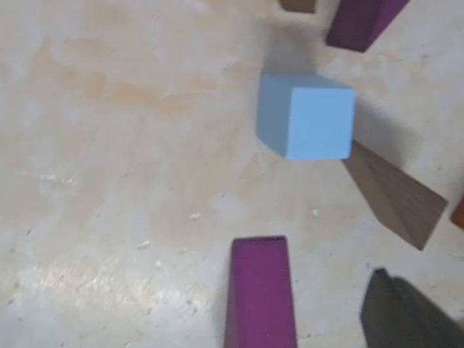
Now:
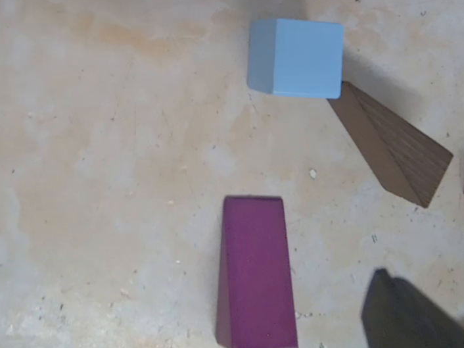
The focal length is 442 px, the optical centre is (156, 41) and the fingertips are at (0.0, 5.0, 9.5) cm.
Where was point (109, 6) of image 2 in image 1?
[121, 66]
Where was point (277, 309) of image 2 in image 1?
[280, 334]
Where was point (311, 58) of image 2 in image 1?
[324, 122]
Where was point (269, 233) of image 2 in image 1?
[274, 269]
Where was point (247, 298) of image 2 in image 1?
[253, 327]
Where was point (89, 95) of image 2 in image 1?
[102, 155]
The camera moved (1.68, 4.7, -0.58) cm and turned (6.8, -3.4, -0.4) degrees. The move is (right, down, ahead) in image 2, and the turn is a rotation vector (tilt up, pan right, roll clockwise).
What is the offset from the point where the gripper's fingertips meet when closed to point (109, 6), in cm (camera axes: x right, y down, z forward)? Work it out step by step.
Same point in image 1: (121, 66)
Lens distortion: small
With the camera's turn undone = (121, 66) rotated by (-6.8, 3.4, 0.4) degrees = (147, 119)
Disparity in y = 119 − 6 = 113 px
Pixels from centre = 119 − 41 = 78 px
Depth = (focal length × move down − pixels from centre × move ahead) ÷ disparity = (442 × 4.7 − 78 × (-0.58)) ÷ 113 = (2077.4 − (-45.24)) ÷ 113 = 2122.64 ÷ 113 = 18.8 cm
Right of the camera = (x − centre x) × depth ÷ focal length = (109 − 156) × 18.8 ÷ 442 = -2.0 cm
Down from the camera = (y − centre y) × depth ÷ focal length = (6 − 41) × 18.8 ÷ 442 = -1.5 cm
From the fingertips = (right, down, depth) − fingertips = (-2.0, -1.5, 18.8) − (0.0, 5.0, 9.5) = (-2.0, -6.5, 9.3) cm
Is that point where the fingertips would close? no
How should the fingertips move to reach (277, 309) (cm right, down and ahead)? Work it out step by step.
Same point in image 1: (280, 334)
Lens distortion: small
With the camera's turn undone = (280, 334) rotated by (-6.8, 3.4, 0.4) degrees = (320, 425)
Disparity in y = 425 − 309 = 116 px
Pixels from centre = 425 − 41 = 384 px
Depth = (focal length × move down − pixels from centre × move ahead) ÷ disparity = (442 × 4.7 − 384 × (-0.58)) ÷ 116 = (2077.4 − (-222.72)) ÷ 116 = 2300.12 ÷ 116 = 19.8 cm
Right of the camera ≈ 5.4 cm
Down from the camera ≈ 11.2 cm
From the fingertips = (right, down, depth) − fingertips = (5.4, 11.2, 19.8) − (0.0, 5.0, 9.5) = (5.4, 6.2, 10.3) cm
Is that point where the fingertips would close? no
